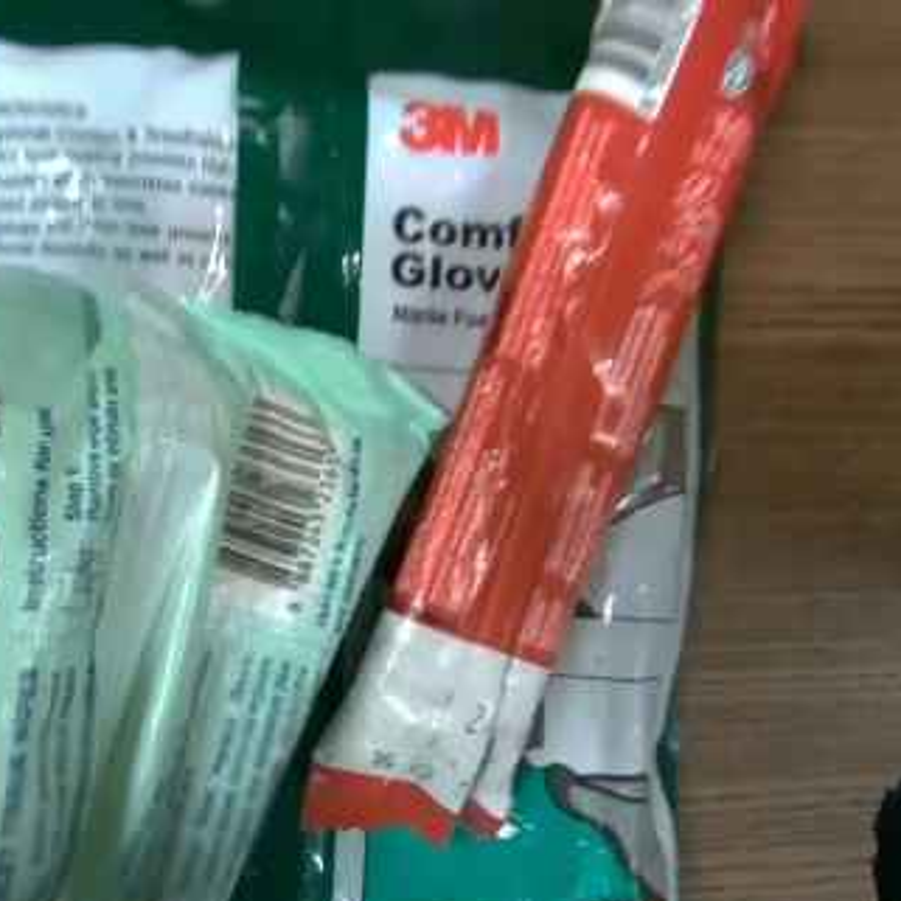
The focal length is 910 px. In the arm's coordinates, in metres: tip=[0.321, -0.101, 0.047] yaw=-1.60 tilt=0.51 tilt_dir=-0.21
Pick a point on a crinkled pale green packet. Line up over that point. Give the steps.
Crinkled pale green packet: at (169, 447)
Where the gripper would land: (374, 745)
Offset right in the picture: about -0.027 m
Offset up in the picture: about 0.041 m
Picture right, in the arm's axes = (cos(yaw), sin(yaw)) = (cos(-1.60), sin(-1.60)) = (-0.029, -1.000)
Picture up, in the arm's axes = (-sin(yaw), cos(yaw)) = (1.000, -0.029)
Move = offset right * picture right + offset up * picture up = -0.027 * (-0.029, -1.000) + 0.041 * (1.000, -0.029) = (0.042, 0.026) m
New position = tip + move = (0.321, -0.101) + (0.042, 0.026) = (0.363, -0.075) m
Length of the move = sqrt(0.042^2 + 0.026^2) = 0.049 m
Lined up already (within 0.02 m)? 0.049 >= 0.02, so no
